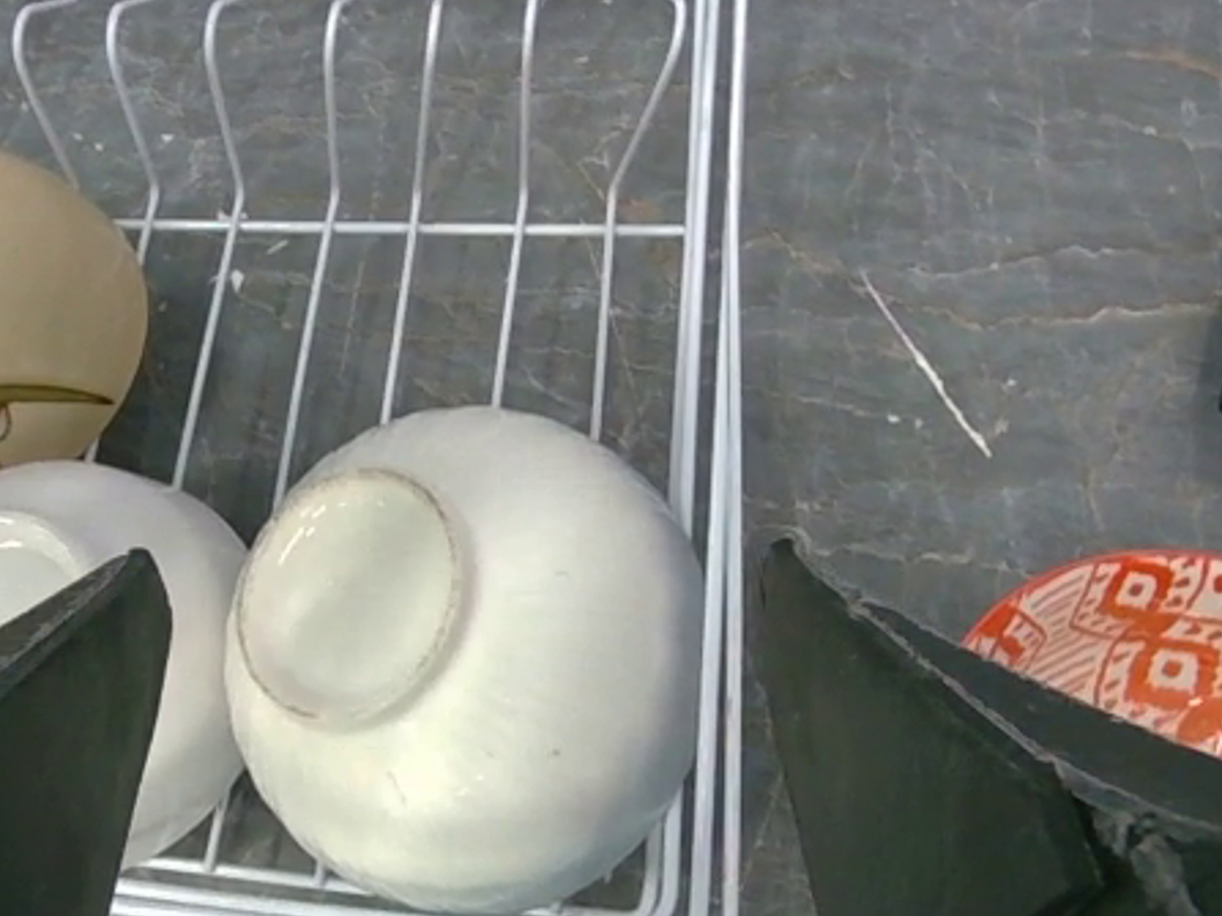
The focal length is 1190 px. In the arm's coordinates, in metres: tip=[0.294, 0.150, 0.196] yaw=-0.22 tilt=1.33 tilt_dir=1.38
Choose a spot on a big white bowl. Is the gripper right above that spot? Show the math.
Big white bowl: pixel (466, 619)
Spot straight below the gripper: (535, 726)
Gap right in the picture: about -0.011 m
Gap up in the picture: about 0.019 m
Picture right, in the arm's axes = (cos(yaw), sin(yaw)) = (cos(-0.22), sin(-0.22)) = (0.976, -0.218)
Picture up, in the arm's axes = (-sin(yaw), cos(yaw)) = (0.218, 0.976)
Move = gap right * picture right + gap up * picture up = -0.011 * (0.976, -0.218) + 0.019 * (0.218, 0.976) = (-0.007, 0.021) m
Goal = tip + move = (0.294, 0.150) + (-0.007, 0.021) = (0.287, 0.171) m
Length of the move = sqrt((-0.007)^2 + 0.021^2) = 0.022 m
Lined up (within 0.02 m)? 0.022 >= 0.02, so no
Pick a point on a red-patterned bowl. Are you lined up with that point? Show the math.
Red-patterned bowl: pixel (1198, 643)
Spot straight below the gripper: (535, 726)
Gap right in the picture: about 0.145 m
Gap up in the picture: about 0.023 m
Picture right, in the arm's axes = (cos(yaw), sin(yaw)) = (cos(-0.22), sin(-0.22)) = (0.976, -0.218)
Picture up, in the arm's axes = (-sin(yaw), cos(yaw)) = (0.218, 0.976)
Move = gap right * picture right + gap up * picture up = 0.145 * (0.976, -0.218) + 0.023 * (0.218, 0.976) = (0.147, -0.009) m
Goal = tip + move = (0.294, 0.150) + (0.147, -0.009) = (0.441, 0.141) m
Length of the move = sqrt(0.147^2 + (-0.009)^2) = 0.147 m
Lined up (within 0.02 m)? 0.147 >= 0.02, so no
